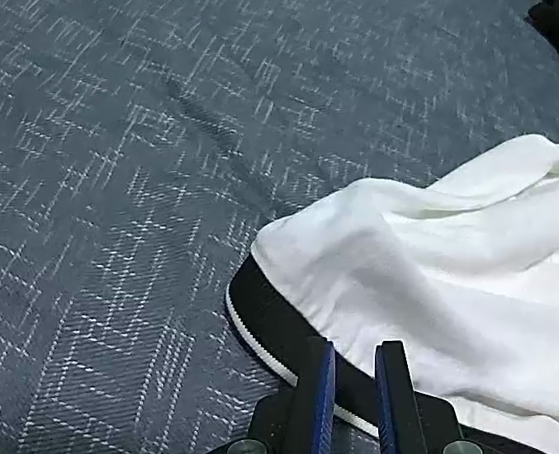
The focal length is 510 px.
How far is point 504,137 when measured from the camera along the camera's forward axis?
283mm

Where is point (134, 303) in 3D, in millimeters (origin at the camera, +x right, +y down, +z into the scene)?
(-44, 23, 148)

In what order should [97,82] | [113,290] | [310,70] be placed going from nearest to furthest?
[113,290] → [97,82] → [310,70]

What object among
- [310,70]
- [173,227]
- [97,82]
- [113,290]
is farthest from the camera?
[310,70]

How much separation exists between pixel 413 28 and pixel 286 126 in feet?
0.51

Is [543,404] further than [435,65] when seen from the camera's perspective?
No

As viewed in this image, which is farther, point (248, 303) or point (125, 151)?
point (125, 151)

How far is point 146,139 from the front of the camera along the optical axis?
0.605ft

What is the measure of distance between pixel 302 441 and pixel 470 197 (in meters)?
0.14

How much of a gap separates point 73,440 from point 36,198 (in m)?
0.08

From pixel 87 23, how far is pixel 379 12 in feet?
0.62

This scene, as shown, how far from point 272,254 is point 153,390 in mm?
53

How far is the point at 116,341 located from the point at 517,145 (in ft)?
0.66

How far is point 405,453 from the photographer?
7.6 cm

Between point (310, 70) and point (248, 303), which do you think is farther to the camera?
point (310, 70)

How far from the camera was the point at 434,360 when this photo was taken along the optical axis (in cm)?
15.9

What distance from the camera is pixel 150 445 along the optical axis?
0.13m

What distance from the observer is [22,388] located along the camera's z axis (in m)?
0.12

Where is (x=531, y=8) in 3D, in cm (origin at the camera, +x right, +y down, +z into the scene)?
(24.2, -21.7, 42.2)

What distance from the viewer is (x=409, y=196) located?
18.0 cm

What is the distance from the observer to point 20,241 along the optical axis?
0.14 metres

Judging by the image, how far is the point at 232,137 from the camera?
201mm

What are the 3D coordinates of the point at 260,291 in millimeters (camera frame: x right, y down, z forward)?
(-6, 20, 154)
